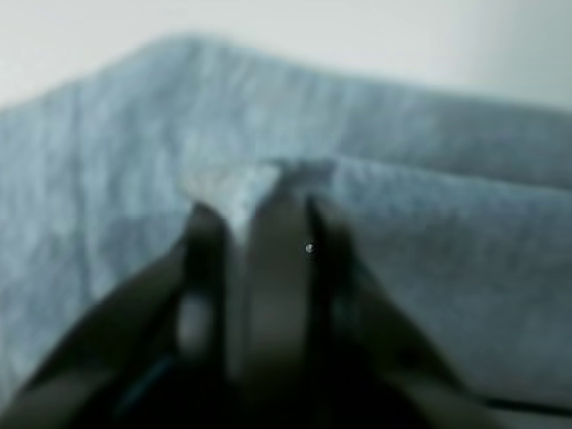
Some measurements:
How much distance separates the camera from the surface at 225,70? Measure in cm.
18.1 centimeters
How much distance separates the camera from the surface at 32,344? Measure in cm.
16.0 centimeters
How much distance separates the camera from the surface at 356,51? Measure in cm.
19.2 centimeters
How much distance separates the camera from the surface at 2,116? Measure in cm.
17.3 centimeters
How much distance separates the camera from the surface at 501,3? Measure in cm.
20.0 centimeters
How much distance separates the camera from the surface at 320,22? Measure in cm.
19.1 centimeters
